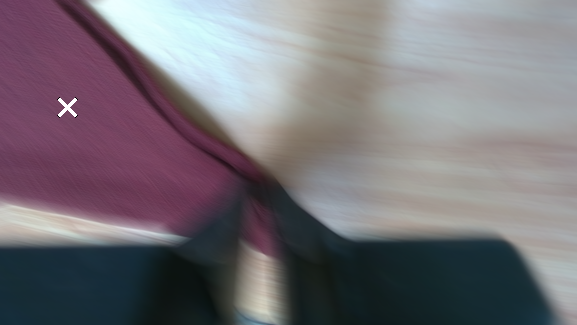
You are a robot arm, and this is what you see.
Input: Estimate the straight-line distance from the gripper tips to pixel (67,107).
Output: About 101 mm straight-line.
